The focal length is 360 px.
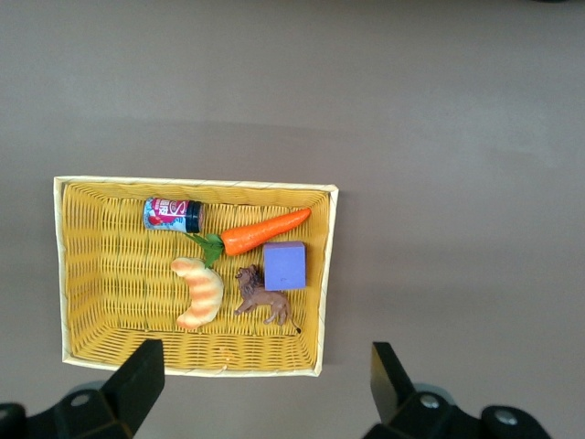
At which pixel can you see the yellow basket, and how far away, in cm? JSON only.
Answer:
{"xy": [90, 275], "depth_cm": 54.2}

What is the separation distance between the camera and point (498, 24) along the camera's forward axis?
526mm

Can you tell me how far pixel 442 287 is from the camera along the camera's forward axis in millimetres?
582

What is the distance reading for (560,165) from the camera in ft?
1.838

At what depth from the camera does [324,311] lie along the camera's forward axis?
20.15 inches

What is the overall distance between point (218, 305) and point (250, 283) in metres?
0.063

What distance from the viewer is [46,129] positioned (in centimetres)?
52.3

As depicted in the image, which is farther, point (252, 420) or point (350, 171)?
point (252, 420)

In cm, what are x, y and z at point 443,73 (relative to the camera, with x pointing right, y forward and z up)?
(22.6, 53.3, 22.3)

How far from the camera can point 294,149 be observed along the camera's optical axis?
54.2cm

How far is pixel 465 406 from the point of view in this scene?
613mm

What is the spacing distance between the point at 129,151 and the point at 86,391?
48.6 cm

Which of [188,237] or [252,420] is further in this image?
[252,420]

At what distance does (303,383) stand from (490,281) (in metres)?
0.356

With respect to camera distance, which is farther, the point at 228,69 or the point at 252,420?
the point at 252,420

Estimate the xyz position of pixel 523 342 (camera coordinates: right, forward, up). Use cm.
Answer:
(39.1, 60.0, -20.9)

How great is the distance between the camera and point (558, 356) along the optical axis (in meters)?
0.606

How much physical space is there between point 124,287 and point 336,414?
1.364ft
